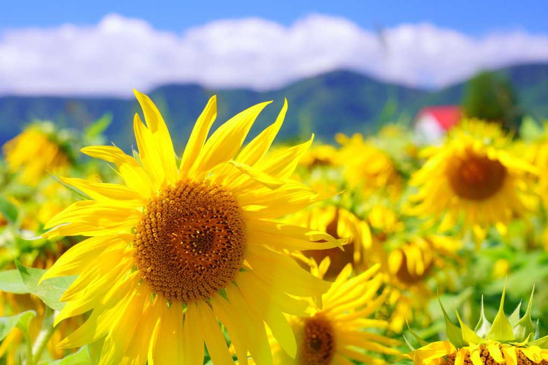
object width the yellow petal at pixel (289,235): 2 centimeters
width (the brown sunflower center at pixel (190,241)): 9 centimeters
max dimension of the yellow petal at pixel (289,235): 8 centimeters
the sunflower at pixel (409,264) camera depth: 88 centimeters
